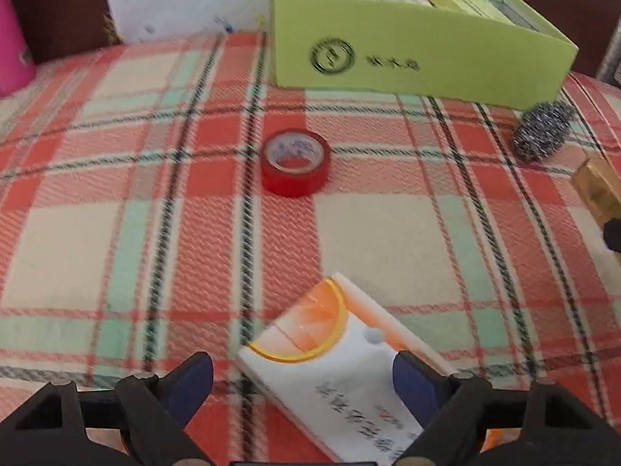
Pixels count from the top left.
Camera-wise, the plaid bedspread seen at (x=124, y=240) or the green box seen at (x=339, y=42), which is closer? Closer: the plaid bedspread
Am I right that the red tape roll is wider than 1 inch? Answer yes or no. yes
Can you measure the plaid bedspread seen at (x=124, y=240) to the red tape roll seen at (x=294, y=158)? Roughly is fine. I'd say 5 inches.
